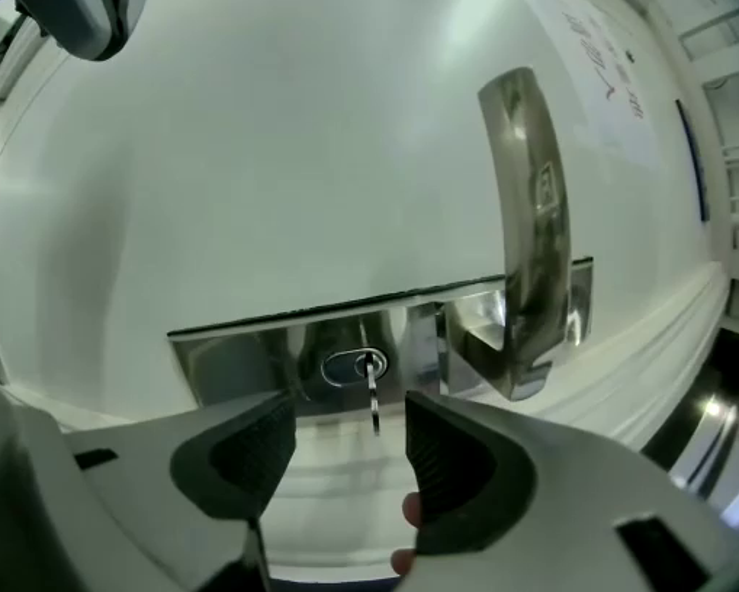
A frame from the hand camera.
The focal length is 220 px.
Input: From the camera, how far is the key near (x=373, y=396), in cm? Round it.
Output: About 14 centimeters.
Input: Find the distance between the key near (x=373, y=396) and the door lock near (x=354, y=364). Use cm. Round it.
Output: About 3 centimeters.
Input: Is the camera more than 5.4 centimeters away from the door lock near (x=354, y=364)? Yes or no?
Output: Yes.
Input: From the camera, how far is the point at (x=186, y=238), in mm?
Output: About 113 millimeters.
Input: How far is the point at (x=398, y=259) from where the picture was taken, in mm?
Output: About 131 millimeters.
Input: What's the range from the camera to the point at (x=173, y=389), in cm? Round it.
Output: About 13 centimeters.
